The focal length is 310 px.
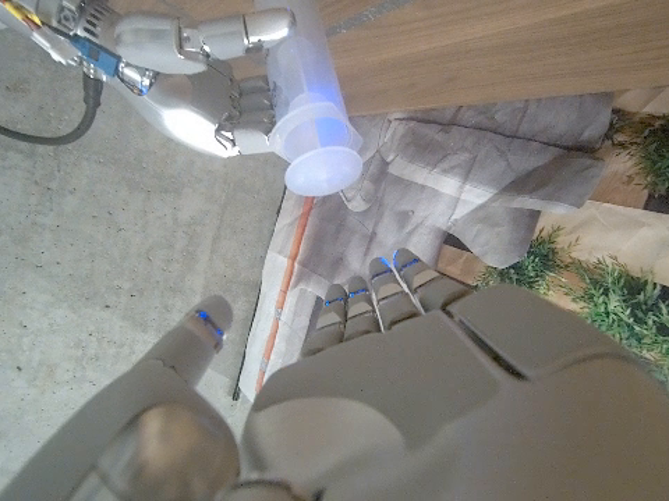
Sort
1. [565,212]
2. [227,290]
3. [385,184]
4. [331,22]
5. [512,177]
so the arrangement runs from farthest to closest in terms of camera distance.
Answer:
[227,290], [385,184], [512,177], [331,22], [565,212]

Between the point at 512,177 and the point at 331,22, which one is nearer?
the point at 331,22

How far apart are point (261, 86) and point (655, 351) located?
1.675ft

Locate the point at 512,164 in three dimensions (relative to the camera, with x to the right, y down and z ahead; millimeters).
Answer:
(305, -134, 523)

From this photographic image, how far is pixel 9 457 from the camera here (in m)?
0.728

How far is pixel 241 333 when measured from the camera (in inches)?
41.66

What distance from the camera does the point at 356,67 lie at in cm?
57.3

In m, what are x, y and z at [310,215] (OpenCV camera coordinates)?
(-0.068, -0.093, 0.899)

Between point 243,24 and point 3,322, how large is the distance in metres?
0.830

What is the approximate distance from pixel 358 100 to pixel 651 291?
1.950 ft

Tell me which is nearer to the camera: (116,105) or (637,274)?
(637,274)

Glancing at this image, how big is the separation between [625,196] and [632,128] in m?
0.087

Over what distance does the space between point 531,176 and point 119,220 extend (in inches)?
34.82

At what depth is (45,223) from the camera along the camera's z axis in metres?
0.692

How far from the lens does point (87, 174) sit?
0.722m

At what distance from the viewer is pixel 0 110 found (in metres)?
0.630

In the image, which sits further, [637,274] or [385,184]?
[385,184]

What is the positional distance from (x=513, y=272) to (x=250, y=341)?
0.837m

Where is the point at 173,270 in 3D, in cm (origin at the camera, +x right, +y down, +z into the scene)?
(-44.3, 5.2, 88.0)

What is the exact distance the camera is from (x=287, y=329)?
2.922ft

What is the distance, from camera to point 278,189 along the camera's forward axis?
104.3 centimetres

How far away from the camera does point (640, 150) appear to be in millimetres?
382

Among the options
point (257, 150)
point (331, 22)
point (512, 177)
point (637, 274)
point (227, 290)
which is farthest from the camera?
point (227, 290)
